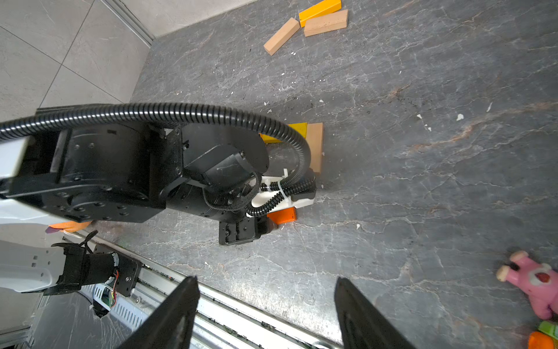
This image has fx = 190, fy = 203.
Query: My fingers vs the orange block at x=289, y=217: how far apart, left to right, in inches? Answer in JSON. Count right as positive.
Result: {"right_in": 1.3}
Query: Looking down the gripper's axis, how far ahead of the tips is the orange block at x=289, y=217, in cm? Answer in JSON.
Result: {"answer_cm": 20.2}
